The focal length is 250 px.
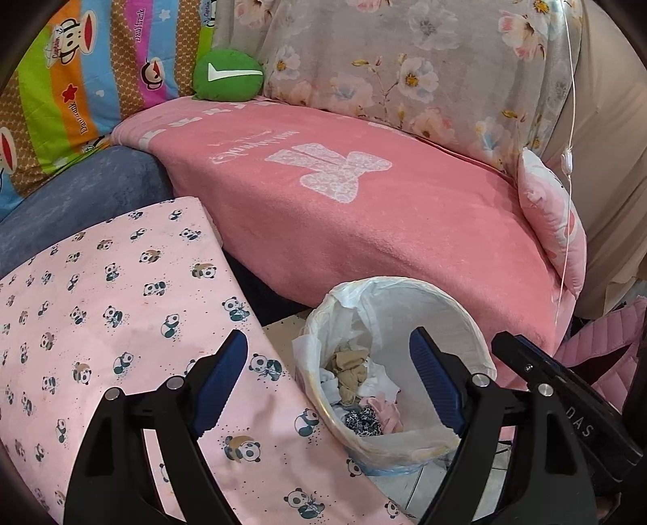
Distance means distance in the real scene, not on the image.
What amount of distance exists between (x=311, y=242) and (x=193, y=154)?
0.361m

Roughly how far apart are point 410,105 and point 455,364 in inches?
36.74

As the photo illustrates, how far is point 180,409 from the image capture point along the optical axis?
0.063 metres

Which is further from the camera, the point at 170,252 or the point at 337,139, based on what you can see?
the point at 337,139

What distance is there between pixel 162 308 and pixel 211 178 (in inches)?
12.24

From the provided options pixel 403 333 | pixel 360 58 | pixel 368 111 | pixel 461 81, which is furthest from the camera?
pixel 368 111

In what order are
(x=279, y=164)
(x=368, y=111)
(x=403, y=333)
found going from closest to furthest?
(x=403, y=333), (x=279, y=164), (x=368, y=111)

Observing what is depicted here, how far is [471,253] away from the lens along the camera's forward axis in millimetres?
377

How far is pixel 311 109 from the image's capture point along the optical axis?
34.56 inches

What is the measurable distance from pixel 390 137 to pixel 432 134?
0.194 metres

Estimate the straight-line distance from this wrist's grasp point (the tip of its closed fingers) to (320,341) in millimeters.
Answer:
151

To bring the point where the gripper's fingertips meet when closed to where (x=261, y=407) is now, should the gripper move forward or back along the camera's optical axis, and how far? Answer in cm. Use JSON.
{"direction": "forward", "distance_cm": 7.2}

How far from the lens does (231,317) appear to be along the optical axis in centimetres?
26.6

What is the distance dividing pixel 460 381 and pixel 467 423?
0.019 meters

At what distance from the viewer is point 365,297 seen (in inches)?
12.81

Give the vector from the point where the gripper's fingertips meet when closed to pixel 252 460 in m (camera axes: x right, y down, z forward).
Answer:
(-0.068, 0.140, 0.033)

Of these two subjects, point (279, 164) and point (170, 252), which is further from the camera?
point (279, 164)

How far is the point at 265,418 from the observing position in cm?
19.6

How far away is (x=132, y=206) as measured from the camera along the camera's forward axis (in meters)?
0.533

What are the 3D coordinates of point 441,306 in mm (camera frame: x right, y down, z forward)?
(165, 61, 335)

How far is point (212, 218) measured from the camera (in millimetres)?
526

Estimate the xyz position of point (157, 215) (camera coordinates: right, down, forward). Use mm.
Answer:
(-307, -89, 362)

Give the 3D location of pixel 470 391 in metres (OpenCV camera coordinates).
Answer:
(0.051, 0.046, 0.070)

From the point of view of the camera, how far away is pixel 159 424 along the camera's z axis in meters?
0.053

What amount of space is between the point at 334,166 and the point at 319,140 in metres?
0.163

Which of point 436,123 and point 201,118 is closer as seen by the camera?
point 201,118

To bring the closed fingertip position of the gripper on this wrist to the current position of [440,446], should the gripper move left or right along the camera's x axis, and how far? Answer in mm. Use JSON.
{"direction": "right", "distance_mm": 113}
